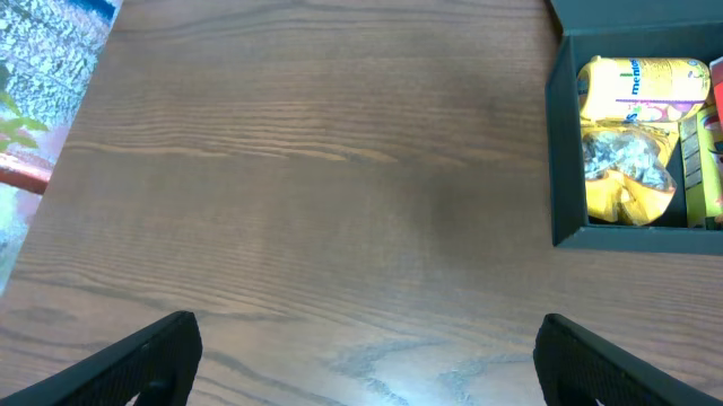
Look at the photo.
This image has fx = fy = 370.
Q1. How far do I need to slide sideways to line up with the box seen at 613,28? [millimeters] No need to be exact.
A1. right 219

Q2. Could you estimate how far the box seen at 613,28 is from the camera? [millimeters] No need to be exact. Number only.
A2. 318

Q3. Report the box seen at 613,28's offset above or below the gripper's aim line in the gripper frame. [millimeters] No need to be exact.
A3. up 70

